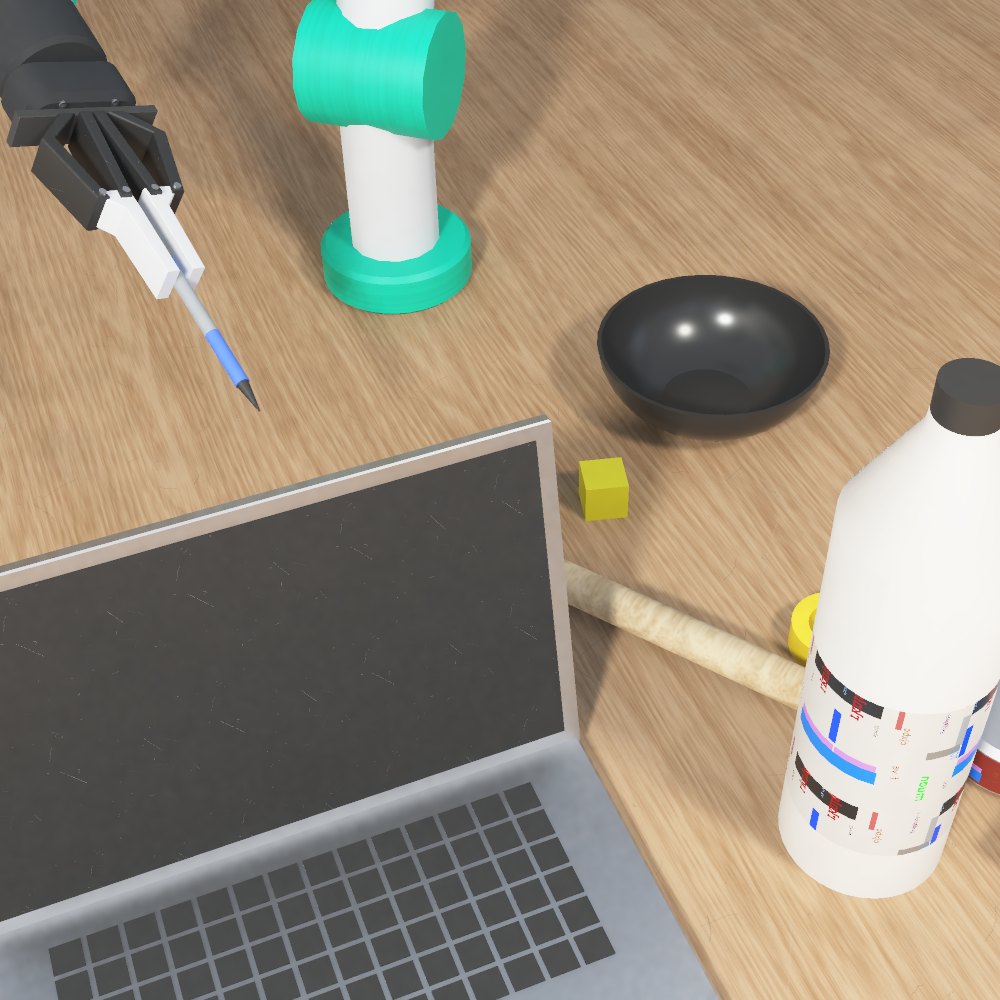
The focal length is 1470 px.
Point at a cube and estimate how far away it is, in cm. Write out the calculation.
Position in the image: (603, 489)
Endpoints: (601, 459), (606, 518)
Size in the image = √((606 − 601)² + (518 − 459)²) = 59 px
Real size ≈ 3.9 cm
Depth = focal length × real size ÷ size in the image = 1470 × 3.9 ÷ 59 = 97.2 cm
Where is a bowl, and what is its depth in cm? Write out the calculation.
Position in the image: (712, 355)
Endpoints: (600, 358), (828, 358)
Size in the image = 828 − 600 = 228 px
Real size ≈ 15.7 cm
Depth = focal length × real size ÷ size in the image = 1470 × 15.7 ÷ 228 = 101.2 cm
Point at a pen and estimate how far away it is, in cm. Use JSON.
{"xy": [213, 336], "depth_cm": 81.9}
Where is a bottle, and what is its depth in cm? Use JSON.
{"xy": [901, 649], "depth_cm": 63.5}
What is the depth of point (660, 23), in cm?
148.2
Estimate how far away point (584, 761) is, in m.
0.819
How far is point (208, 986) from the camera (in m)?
0.726
